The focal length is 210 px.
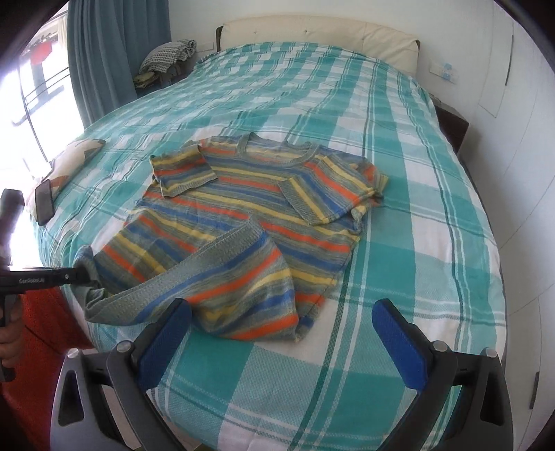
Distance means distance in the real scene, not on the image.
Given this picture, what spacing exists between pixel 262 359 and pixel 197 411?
0.331ft

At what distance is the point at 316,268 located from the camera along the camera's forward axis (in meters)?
0.253

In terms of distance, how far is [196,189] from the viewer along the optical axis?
34.8 centimetres

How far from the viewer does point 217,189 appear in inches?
13.62

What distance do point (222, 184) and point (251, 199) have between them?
0.072m

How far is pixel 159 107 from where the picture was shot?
0.743 meters

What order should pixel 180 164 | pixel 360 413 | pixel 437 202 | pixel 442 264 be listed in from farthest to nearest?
pixel 180 164 → pixel 437 202 → pixel 442 264 → pixel 360 413

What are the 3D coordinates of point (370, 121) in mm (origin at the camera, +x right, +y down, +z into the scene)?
(256, -330, 504)

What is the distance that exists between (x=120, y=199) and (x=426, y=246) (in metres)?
0.562

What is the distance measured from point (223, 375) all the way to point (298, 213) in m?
0.231

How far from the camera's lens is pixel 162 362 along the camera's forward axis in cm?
6.9

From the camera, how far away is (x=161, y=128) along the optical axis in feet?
1.783

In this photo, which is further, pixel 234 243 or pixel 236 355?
pixel 234 243

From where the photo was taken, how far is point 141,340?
0.065m

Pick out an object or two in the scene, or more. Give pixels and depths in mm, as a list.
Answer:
- checked bed [398, 243]: 270 mm

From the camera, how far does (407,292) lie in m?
0.226

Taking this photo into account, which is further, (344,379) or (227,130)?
(227,130)

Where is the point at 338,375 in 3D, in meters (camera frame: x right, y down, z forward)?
(0.058, 0.140, 0.179)
